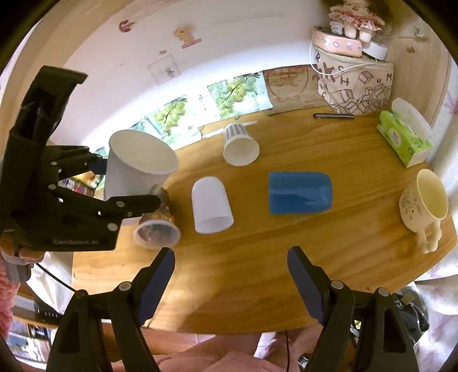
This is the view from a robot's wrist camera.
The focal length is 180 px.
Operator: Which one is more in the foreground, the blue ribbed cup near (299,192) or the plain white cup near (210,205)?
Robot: blue ribbed cup
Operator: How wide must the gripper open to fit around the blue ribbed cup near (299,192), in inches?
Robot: 2.6
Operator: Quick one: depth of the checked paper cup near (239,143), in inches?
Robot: 13.0
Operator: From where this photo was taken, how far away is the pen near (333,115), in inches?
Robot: 13.8
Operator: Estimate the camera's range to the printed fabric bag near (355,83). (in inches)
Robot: 10.2
